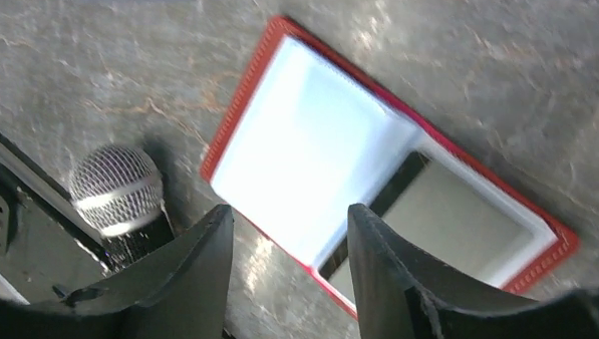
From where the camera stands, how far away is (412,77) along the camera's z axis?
18.0 centimetres

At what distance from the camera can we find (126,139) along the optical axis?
27.5 centimetres

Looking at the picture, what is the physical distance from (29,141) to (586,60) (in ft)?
1.174

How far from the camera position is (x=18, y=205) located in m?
0.358

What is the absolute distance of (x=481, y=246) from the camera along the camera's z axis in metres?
0.181

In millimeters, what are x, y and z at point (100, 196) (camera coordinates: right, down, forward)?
(-106, 14, 229)

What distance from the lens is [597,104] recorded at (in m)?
0.153

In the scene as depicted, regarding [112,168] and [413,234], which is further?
[112,168]

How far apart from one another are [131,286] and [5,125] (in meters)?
0.336

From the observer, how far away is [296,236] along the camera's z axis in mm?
222

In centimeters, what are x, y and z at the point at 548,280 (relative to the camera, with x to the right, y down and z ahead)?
(10.3, 4.6, 18.0)

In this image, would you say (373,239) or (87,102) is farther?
(87,102)

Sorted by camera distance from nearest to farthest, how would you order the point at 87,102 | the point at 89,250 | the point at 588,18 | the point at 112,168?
1. the point at 588,18
2. the point at 112,168
3. the point at 87,102
4. the point at 89,250

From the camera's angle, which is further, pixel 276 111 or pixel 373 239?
pixel 276 111

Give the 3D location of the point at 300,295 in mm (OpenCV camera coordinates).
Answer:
(0, 71, 246)

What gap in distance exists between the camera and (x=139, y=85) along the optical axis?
256 mm

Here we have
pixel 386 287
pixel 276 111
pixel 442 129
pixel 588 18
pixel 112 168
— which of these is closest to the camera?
pixel 386 287

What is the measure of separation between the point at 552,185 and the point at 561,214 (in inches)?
0.49

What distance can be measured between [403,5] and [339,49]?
0.033 m

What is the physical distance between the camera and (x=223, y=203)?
0.827 feet

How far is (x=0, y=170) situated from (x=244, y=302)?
248 millimetres

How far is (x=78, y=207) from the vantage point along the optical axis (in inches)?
9.18

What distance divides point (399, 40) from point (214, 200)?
139 mm
